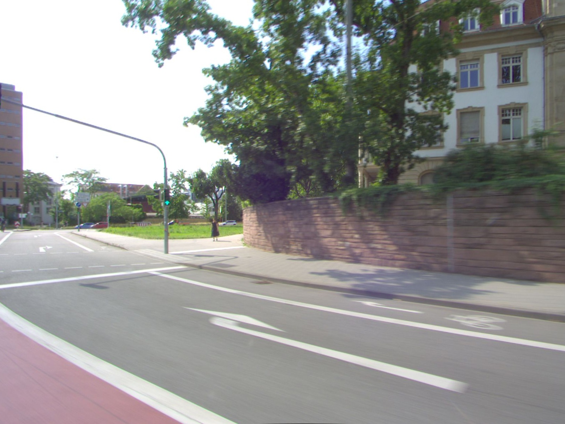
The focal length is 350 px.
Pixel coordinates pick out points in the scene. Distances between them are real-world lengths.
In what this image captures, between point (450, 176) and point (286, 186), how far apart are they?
9.87 metres

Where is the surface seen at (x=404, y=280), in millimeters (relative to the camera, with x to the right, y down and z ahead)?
(3154, 1696, 8748)

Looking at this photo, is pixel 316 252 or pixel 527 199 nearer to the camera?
pixel 527 199

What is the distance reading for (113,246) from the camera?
22850 mm

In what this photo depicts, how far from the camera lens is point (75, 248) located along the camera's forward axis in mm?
20421

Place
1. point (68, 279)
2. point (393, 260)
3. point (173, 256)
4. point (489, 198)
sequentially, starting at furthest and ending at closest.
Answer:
point (173, 256), point (393, 260), point (68, 279), point (489, 198)

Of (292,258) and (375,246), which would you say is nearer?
(375,246)

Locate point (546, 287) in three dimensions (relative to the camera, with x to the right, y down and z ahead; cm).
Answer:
(599, 165, 751)

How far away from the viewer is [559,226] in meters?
7.75

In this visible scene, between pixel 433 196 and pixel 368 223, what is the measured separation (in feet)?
8.09

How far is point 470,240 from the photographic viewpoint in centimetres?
922

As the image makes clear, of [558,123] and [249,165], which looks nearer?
[558,123]

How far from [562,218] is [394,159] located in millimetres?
8798

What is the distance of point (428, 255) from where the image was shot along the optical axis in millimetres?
10063

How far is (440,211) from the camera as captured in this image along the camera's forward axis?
9.77 metres

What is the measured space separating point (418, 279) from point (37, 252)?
1778 centimetres

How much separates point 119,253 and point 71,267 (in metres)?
5.55

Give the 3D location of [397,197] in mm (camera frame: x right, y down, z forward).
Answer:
(3658, -448, 10807)

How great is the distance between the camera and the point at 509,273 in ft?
28.1

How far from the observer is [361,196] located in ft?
38.7

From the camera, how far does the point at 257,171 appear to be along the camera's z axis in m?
16.4

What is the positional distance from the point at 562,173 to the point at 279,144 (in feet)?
41.0

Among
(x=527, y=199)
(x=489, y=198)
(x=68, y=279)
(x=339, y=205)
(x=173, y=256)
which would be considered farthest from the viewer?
(x=173, y=256)
